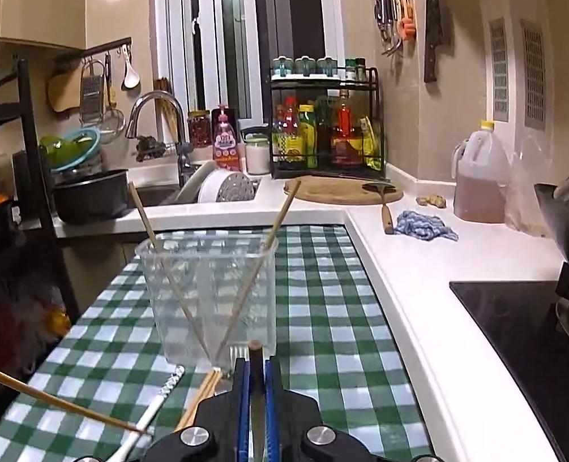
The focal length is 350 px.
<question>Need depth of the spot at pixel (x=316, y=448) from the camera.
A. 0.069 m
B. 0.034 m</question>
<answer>A.</answer>
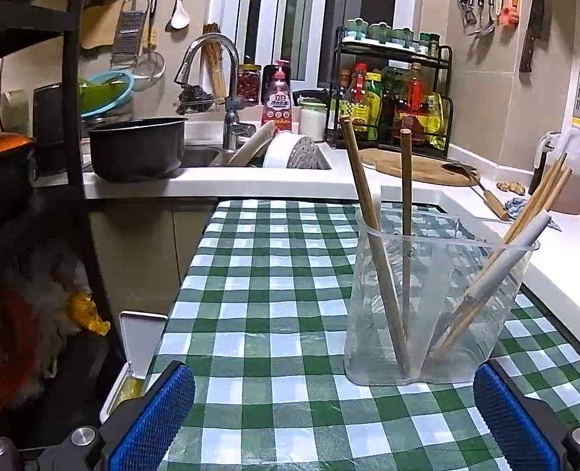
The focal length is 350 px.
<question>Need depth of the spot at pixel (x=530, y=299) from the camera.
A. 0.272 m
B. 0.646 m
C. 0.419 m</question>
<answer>C.</answer>
